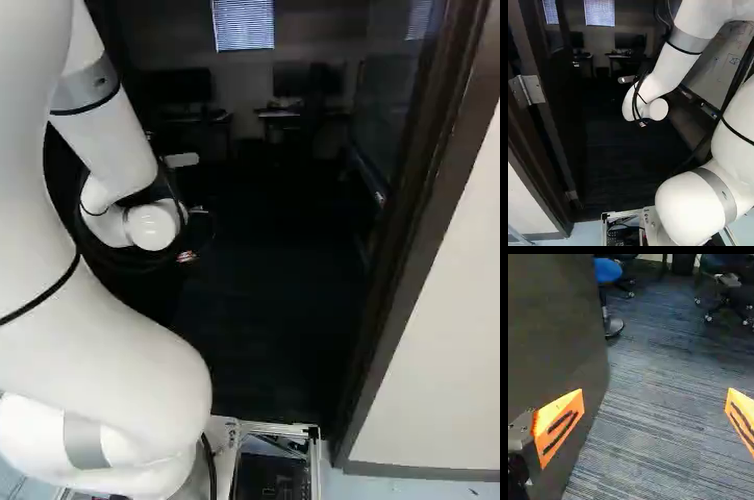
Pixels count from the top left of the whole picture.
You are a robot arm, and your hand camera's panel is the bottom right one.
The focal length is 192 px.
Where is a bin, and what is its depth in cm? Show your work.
Pixel: (685, 257)
Opposite edges: (672, 258), (694, 260)
Span in the image = √((694 − 672)² + (260 − 258)²) = 22 px
True span ≈ 31.9 cm
Depth = focal length × true span / span in the image = 192 × 31.9 / 22 = 278.4 cm
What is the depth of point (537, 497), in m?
0.645
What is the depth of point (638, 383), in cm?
129.2
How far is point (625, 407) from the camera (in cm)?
115.6
